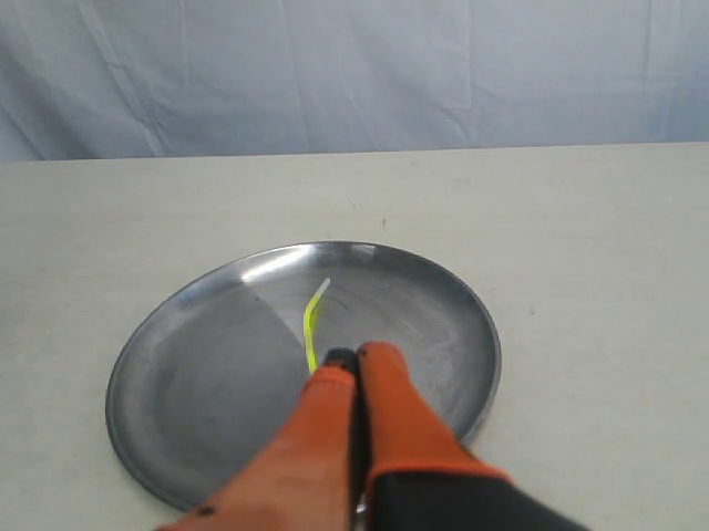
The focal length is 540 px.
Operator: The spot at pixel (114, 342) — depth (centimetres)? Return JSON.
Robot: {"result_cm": 42.2}
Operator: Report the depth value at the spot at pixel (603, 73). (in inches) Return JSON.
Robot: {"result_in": 28.6}
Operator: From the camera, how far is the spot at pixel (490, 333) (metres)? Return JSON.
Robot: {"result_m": 0.366}
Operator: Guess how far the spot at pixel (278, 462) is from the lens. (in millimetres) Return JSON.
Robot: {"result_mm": 74}
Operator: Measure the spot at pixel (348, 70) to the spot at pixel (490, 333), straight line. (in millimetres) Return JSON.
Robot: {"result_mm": 533}
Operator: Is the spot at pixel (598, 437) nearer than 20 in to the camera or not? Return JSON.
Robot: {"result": true}
